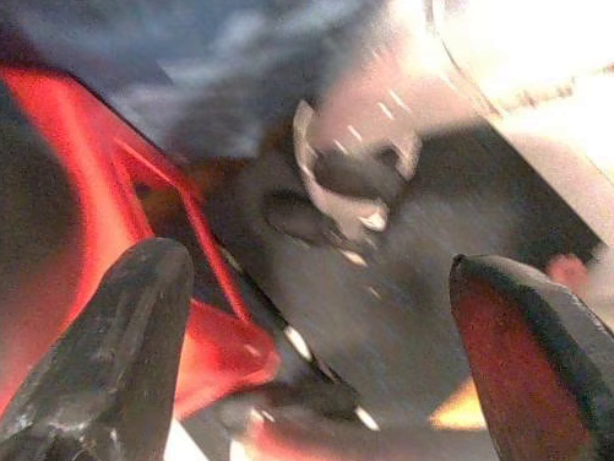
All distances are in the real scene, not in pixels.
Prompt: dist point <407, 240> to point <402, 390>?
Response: 20 cm

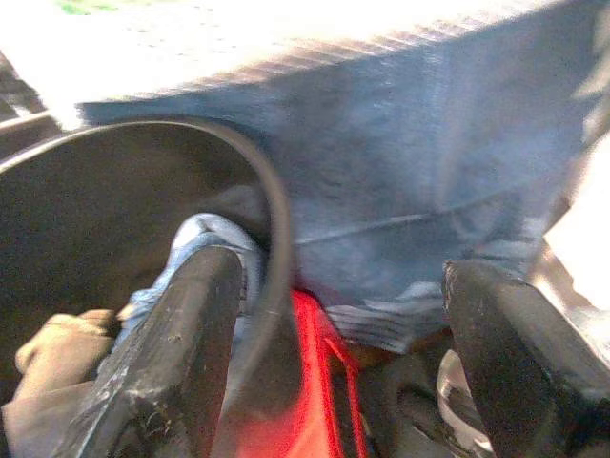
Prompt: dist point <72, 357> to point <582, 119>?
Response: 58 cm

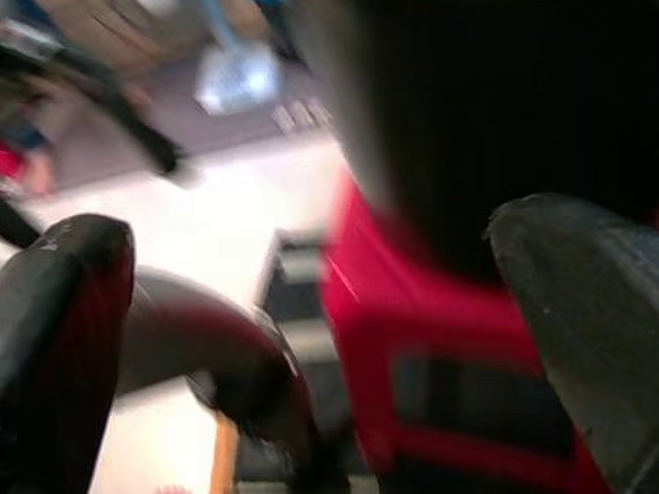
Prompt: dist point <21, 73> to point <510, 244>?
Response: 19 cm

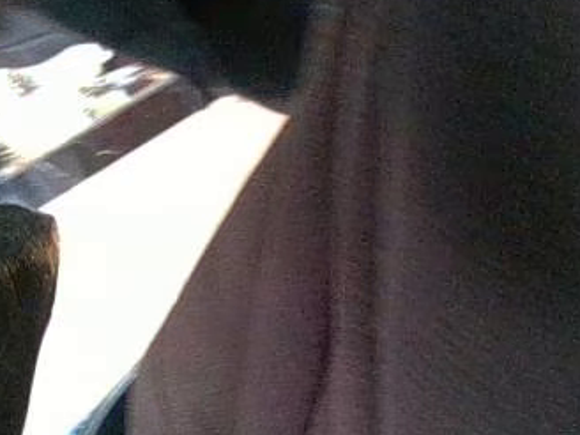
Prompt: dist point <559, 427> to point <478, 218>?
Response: 2 cm

